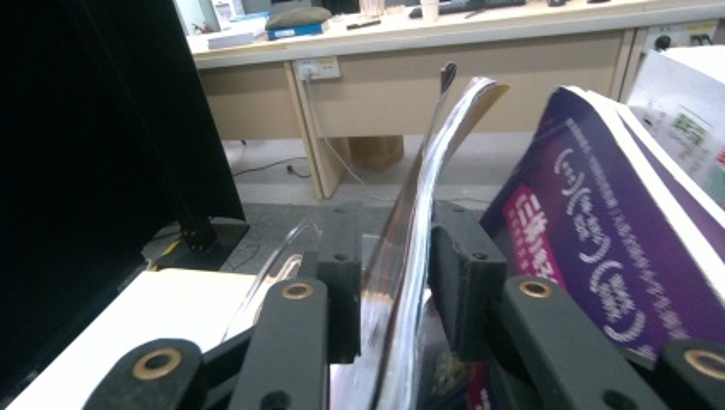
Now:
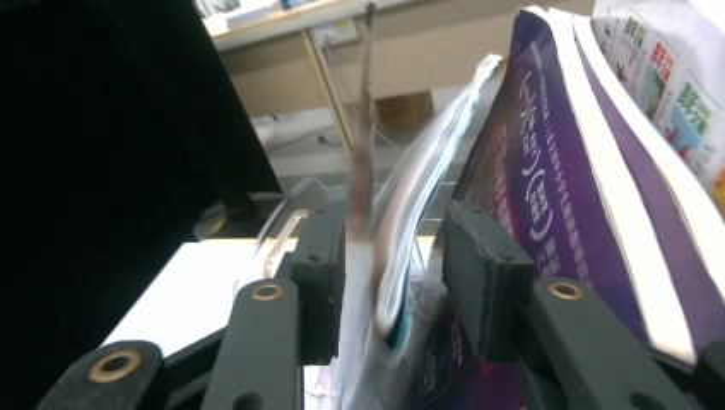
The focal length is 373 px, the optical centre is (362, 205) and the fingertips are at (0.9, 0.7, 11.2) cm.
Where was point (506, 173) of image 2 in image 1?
[551, 251]
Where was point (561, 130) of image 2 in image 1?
[641, 222]
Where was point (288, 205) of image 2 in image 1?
[285, 249]
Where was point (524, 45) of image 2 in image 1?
[557, 120]
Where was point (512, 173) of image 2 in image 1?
[562, 254]
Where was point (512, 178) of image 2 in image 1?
[562, 260]
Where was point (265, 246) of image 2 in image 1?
[264, 286]
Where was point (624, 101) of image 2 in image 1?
[696, 189]
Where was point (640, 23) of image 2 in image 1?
[698, 122]
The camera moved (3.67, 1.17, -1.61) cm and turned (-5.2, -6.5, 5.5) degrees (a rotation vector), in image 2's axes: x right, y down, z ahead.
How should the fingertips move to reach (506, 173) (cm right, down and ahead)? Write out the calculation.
Same point in image 1: (551, 251)
Lens distortion: small
With the camera's turn undone = (551, 251) rotated by (5.2, 6.5, -5.5) degrees = (609, 197)
Shift in x = 609 - 506 = 103 px
Pixels from centre = 609 - 362 = 247 px
Depth = (focal length × move right - pixels from centre × move ahead) / shift = (373 × 3.67 - 247 × (-1.61)) / 103 = (1368.91 - (-397.67)) / 103 = 1766.58 / 103 = 17.2 cm
Right of the camera = (x - centre x) × depth / focal length = (506 - 362) × 17.2 / 373 = 6.6 cm
Down from the camera = (y - centre y) × depth / focal length = (173 - 205) × 17.2 / 373 = -1.5 cm
From the fingertips = (right, down, depth) - fingertips = (6.6, -1.5, 17.2) - (0.9, 0.7, 11.2) = (5.7, -2.2, 6.0) cm
Between the fingers? no
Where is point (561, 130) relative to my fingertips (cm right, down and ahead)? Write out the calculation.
Same point in image 1: (641, 222)
Lens distortion: small
With the camera's turn undone = (641, 222) rotated by (5.2, 6.5, -5.5) degrees = (713, 156)
Shift in x = 713 - 561 = 152 px
Pixels from centre = 713 - 362 = 351 px
Depth = (focal length × move right - pixels from centre × move ahead) / shift = (373 × 3.67 - 351 × (-1.61)) / 152 = (1368.91 - (-565.11)) / 152 = 1934.02 / 152 = 12.7 cm
Right of the camera = (x - centre x) × depth / focal length = (561 - 362) × 12.7 / 373 = 6.8 cm
Down from the camera = (y - centre y) × depth / focal length = (130 - 205) × 12.7 / 373 = -2.6 cm
From the fingertips = (right, down, depth) - fingertips = (6.8, -2.6, 12.7) - (0.9, 0.7, 11.2) = (5.9, -3.3, 1.5) cm
Between the fingers? no
